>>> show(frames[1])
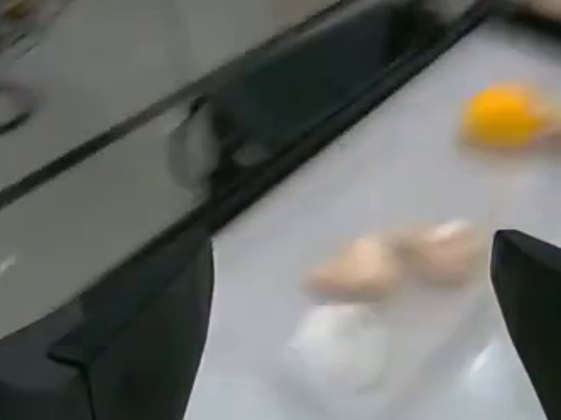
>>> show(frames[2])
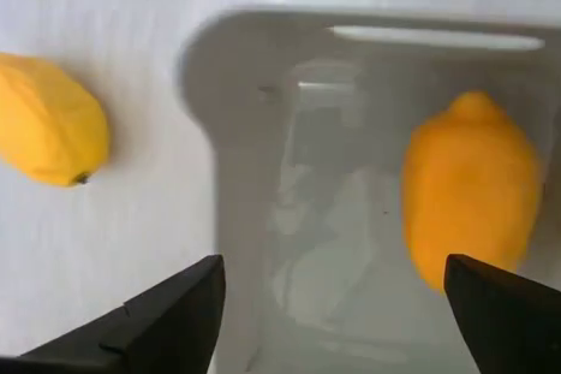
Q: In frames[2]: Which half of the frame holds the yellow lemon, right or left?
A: left
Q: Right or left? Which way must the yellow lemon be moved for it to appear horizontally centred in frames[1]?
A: left
